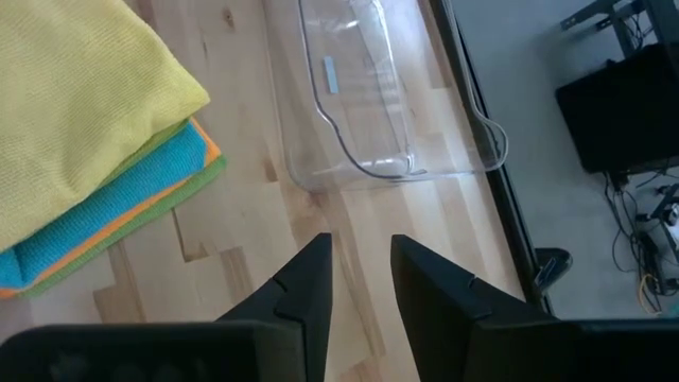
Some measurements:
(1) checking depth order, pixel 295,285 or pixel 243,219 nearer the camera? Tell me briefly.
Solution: Between pixel 295,285 and pixel 243,219, the one that comes first in depth is pixel 295,285.
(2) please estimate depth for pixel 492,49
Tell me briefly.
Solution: The z-distance from the camera to pixel 492,49 is 204.2 centimetres.
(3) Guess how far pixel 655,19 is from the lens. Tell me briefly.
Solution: Measured from the camera, pixel 655,19 is 208.0 centimetres away.
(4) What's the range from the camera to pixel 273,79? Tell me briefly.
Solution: From the lens, pixel 273,79 is about 31.7 centimetres away.
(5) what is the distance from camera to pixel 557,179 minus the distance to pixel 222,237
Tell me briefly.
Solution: Taking pixel 222,237 as the reference, pixel 557,179 is farther away by 179.3 centimetres.
